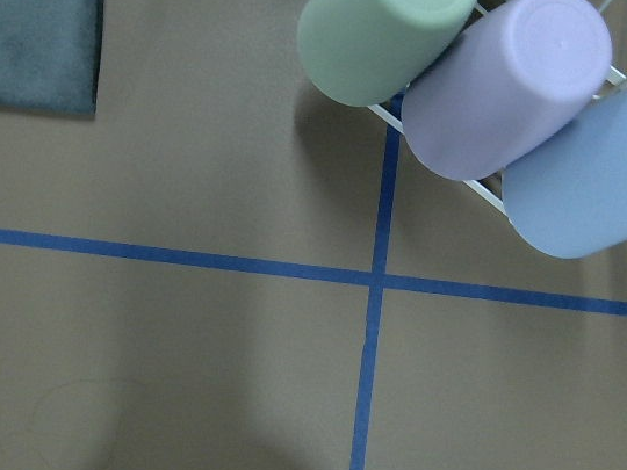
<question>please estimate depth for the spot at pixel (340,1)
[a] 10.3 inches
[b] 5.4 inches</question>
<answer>a</answer>
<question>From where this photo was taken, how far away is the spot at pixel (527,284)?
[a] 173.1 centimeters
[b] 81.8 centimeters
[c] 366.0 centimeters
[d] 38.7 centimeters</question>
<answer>d</answer>
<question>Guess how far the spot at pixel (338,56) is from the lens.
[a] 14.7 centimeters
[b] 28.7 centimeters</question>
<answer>b</answer>
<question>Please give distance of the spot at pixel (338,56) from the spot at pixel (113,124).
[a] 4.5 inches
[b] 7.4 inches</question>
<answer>b</answer>
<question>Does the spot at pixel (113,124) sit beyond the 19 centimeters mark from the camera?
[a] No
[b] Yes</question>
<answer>b</answer>
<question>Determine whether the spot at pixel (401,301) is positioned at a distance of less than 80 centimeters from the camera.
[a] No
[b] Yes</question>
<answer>b</answer>
